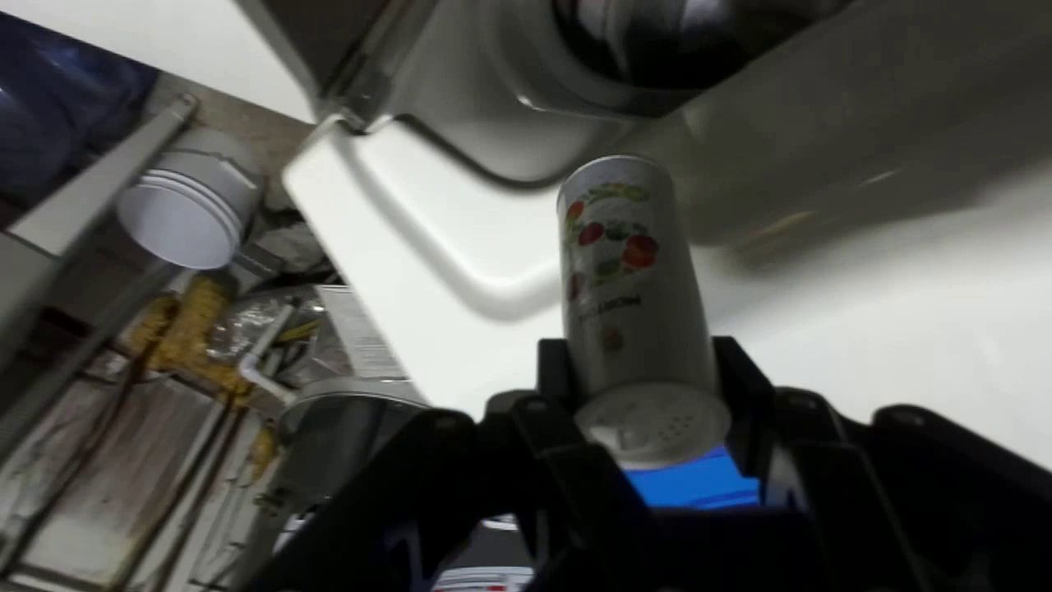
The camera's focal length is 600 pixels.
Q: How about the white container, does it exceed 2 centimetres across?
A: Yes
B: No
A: A: Yes
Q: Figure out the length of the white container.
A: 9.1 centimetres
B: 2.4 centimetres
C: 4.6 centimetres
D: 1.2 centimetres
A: A: 9.1 centimetres
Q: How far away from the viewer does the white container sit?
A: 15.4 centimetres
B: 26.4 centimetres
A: A: 15.4 centimetres
